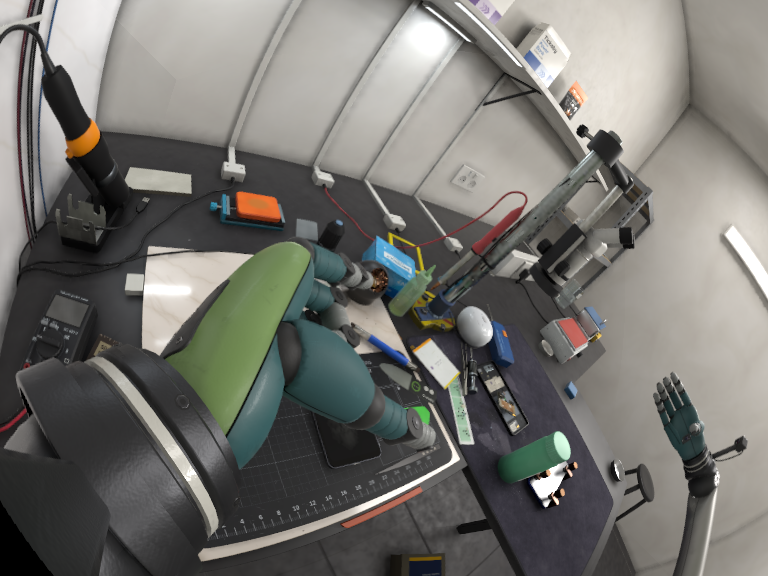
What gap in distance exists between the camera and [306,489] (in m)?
0.274

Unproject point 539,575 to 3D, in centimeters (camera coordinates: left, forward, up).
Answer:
(-25.8, 30.2, -47.8)

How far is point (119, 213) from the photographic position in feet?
1.136

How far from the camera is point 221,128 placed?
0.602m

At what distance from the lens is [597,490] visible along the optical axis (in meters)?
0.517

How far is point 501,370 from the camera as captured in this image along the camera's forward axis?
0.634m

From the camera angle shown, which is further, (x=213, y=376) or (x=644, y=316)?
(x=644, y=316)

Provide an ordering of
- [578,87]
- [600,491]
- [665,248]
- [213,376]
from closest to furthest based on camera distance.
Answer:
[213,376] → [600,491] → [578,87] → [665,248]

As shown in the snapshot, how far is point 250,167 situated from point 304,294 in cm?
66.7

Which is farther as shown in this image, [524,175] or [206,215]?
[524,175]

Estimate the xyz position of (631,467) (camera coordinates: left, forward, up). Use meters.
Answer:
(-1.884, 1.512, -1.366)

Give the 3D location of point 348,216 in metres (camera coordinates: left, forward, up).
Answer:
(0.085, 0.720, 0.171)

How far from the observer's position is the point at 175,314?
0.323 metres

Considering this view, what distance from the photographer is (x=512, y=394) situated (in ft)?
1.918

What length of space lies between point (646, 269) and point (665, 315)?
1.173 ft

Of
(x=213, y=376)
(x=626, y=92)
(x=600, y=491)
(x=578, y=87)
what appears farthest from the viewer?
(x=626, y=92)

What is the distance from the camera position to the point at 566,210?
1.544 m

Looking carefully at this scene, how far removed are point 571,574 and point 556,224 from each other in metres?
1.865

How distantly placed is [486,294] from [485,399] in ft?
1.257

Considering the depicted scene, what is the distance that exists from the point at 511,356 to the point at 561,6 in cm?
109.4

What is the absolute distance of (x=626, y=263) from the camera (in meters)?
1.742

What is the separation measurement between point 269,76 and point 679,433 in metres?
1.139

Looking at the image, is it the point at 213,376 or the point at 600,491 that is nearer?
the point at 213,376
